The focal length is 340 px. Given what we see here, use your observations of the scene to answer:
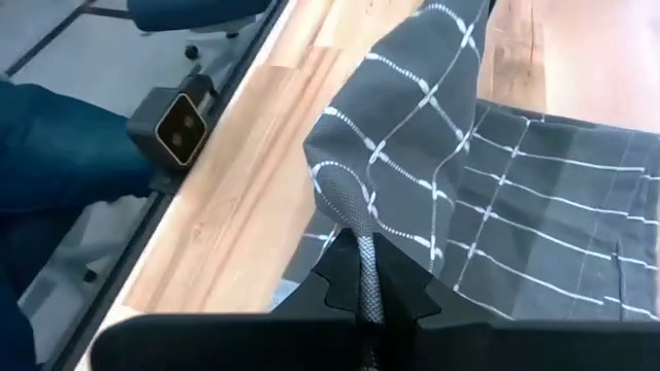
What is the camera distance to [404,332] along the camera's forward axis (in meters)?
0.07

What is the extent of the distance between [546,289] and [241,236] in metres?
0.20

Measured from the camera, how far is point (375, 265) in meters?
0.08

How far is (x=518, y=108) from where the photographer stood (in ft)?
0.87

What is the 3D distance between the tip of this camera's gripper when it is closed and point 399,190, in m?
0.03

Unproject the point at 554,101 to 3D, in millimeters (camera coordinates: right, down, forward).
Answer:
(181, -70, 269)

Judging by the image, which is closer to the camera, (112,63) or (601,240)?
(601,240)

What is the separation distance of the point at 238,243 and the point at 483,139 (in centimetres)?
19.5

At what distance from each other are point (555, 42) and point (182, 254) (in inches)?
14.45

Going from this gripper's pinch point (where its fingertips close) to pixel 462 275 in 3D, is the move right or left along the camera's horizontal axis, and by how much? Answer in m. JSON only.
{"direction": "right", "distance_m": 0.069}

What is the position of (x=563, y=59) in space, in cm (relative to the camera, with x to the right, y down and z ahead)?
(20.6, -11.4, 29.3)

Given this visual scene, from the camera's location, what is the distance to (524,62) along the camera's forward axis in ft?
0.97

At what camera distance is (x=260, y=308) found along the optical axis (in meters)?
0.20

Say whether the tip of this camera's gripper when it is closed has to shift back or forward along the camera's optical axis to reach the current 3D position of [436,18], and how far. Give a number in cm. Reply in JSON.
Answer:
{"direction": "forward", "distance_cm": 3.4}

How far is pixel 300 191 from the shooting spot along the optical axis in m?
0.25

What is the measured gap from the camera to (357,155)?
119 millimetres

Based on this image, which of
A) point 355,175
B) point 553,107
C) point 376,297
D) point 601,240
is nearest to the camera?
point 376,297

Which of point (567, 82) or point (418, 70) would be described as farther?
point (567, 82)

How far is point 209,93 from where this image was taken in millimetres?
286

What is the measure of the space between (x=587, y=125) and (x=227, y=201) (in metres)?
0.28

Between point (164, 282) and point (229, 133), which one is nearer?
point (164, 282)

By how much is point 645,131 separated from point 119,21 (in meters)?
2.06

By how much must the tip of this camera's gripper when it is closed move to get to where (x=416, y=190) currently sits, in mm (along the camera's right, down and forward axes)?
(23, -17, 23)

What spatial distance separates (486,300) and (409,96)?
0.441ft

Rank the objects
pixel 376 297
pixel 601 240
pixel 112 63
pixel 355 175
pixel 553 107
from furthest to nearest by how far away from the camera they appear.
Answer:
pixel 112 63, pixel 553 107, pixel 601 240, pixel 355 175, pixel 376 297

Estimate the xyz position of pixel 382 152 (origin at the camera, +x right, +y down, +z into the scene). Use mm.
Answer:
(19, -13, 125)

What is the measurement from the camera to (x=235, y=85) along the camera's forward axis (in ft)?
1.03
